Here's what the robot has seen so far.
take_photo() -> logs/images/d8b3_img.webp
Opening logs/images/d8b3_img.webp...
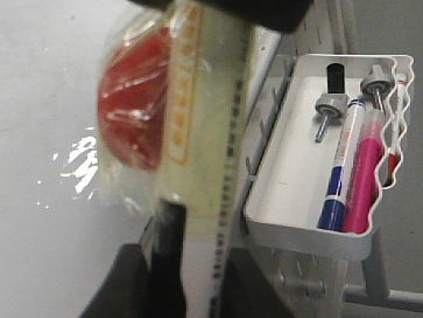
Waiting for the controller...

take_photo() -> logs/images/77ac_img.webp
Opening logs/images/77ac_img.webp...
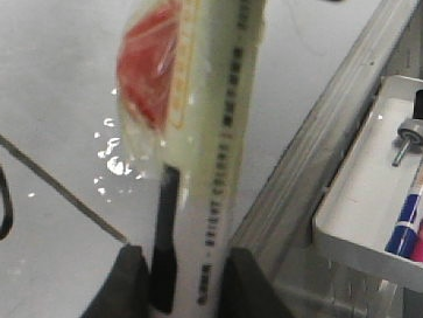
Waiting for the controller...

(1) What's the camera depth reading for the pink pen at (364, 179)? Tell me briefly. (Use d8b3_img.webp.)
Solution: The pink pen at (364, 179) sits 422 millimetres from the camera.
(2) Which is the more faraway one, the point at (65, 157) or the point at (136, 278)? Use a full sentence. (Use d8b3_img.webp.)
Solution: Given the point at (65, 157) and the point at (136, 278), the farther one from the lens is the point at (65, 157).
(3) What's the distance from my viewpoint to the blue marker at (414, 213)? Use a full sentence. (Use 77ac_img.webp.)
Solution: By my estimate, the blue marker at (414, 213) is 419 millimetres from the camera.
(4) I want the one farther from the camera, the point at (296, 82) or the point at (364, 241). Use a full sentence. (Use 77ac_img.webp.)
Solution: Depth comparison of the point at (296, 82) and the point at (364, 241): the farther is the point at (364, 241).
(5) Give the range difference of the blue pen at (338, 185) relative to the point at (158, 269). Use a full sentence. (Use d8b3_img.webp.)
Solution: From the camera, the blue pen at (338, 185) is more distant than the point at (158, 269) by 326 millimetres.
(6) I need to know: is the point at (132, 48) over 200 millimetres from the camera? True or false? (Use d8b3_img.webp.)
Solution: False
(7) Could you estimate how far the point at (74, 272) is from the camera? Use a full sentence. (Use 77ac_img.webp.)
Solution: The camera sees the point at (74, 272) at a depth of 179 millimetres.
